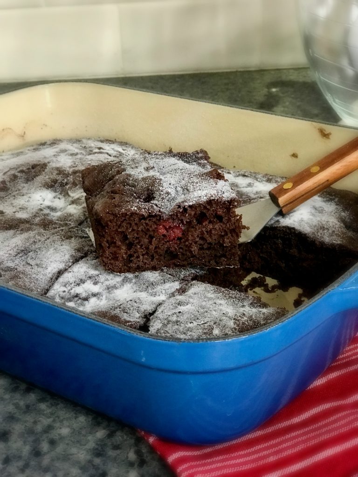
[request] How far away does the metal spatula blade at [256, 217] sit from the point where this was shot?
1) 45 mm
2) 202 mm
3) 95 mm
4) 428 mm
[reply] 4)
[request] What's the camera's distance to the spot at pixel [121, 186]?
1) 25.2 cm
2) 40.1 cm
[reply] 2)
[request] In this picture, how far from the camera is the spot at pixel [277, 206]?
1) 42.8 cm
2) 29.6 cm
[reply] 1)
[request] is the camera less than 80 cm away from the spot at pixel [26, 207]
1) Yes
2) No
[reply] 1)
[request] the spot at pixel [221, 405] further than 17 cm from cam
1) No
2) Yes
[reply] 2)
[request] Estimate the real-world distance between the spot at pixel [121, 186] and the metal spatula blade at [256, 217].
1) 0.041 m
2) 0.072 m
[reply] 2)
